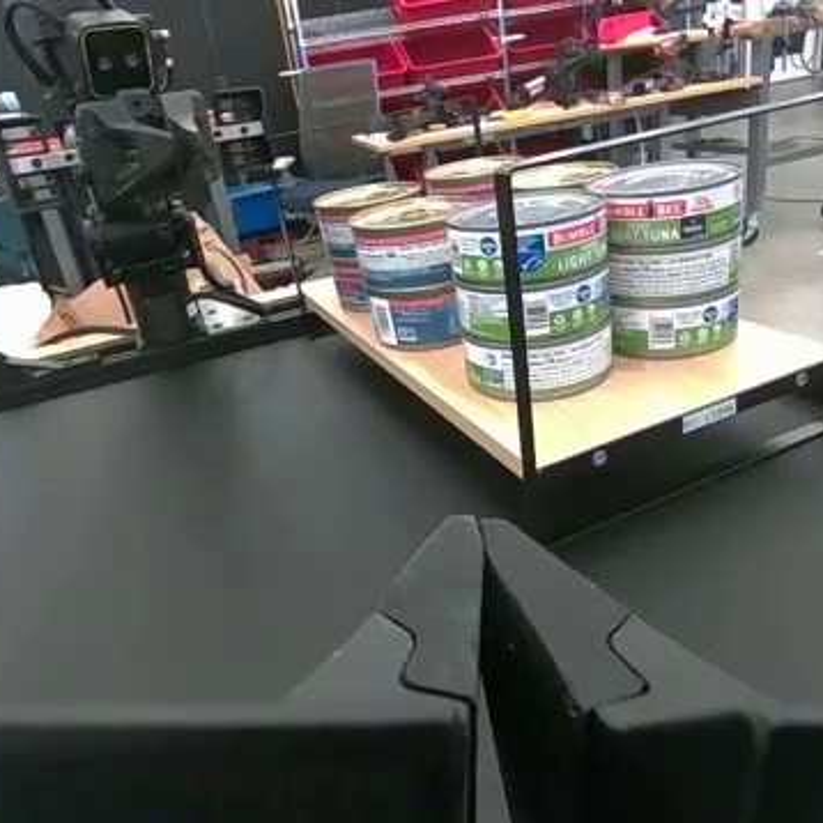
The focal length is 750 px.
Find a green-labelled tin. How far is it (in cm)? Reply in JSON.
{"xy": [690, 329], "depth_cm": 40.9}
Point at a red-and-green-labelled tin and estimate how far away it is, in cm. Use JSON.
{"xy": [674, 198], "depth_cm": 38.2}
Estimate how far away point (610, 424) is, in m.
0.37
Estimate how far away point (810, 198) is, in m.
3.91
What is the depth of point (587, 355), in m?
0.39
